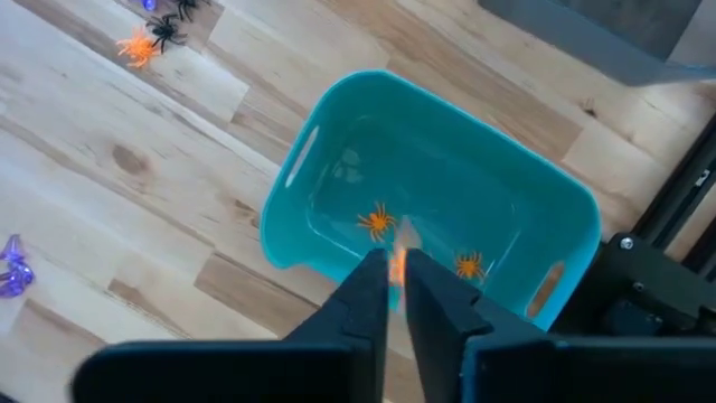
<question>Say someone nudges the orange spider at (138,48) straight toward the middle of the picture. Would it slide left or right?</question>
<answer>Right.</answer>
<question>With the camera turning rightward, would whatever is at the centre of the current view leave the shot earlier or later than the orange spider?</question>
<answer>Later.</answer>
